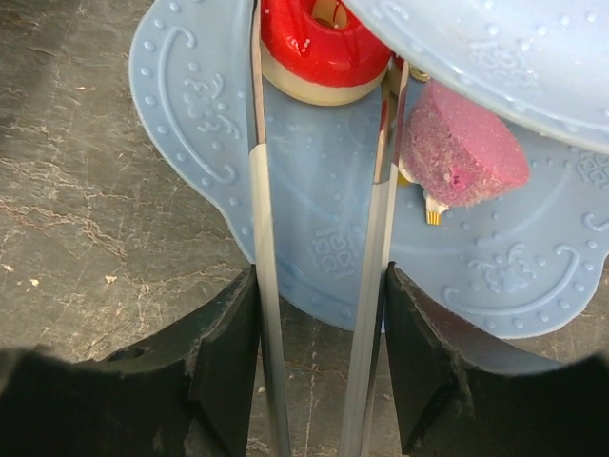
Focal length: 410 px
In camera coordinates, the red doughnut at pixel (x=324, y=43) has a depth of 158 millimeters.
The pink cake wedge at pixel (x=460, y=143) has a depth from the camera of 145 millimeters.
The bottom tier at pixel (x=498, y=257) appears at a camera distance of 182 millimeters.
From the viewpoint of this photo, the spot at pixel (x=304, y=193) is 176 millimeters away.
